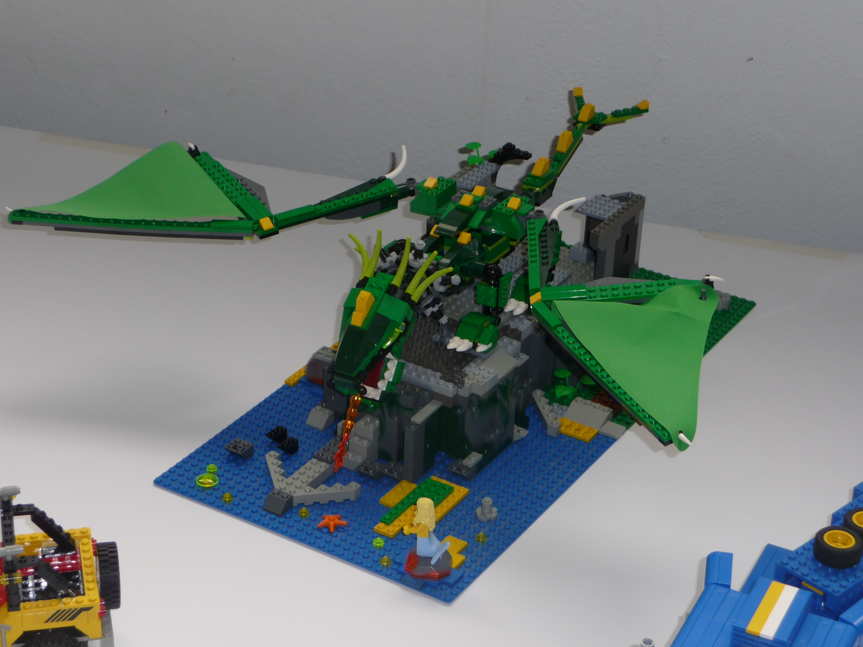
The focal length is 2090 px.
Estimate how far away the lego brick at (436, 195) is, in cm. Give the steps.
Edge pixels: (416, 189), (456, 189)
True span: about 3.2 cm
Apparent span = 456 - 416 = 40 px
Distance from the camera = focal length * true span / apparent span = 2090 * 3.2 / 40 = 167.2 cm
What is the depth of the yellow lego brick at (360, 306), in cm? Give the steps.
Edge pixels: (369, 291), (354, 325)
True span: about 2.7 cm
Apparent span = sqrt((369 - 354)^2 + (325 - 291)^2) = 37 px
Distance from the camera = focal length * true span / apparent span = 2090 * 2.7 / 37 = 152.5 cm
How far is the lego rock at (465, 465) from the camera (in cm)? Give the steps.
Edge pixels: (473, 451), (463, 477)
True span: about 2.1 cm
Apparent span = sqrt((473 - 463)^2 + (477 - 451)^2) = 28 px
Distance from the camera = focal length * true span / apparent span = 2090 * 2.1 / 28 = 156.8 cm
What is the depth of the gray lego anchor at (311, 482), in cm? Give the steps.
Edge pixels: (272, 482), (360, 485)
True span: about 6.4 cm
Apparent span = sqrt((360 - 272)^2 + (485 - 482)^2) = 88 px
Distance from the camera = focal length * true span / apparent span = 2090 * 6.4 / 88 = 152.0 cm
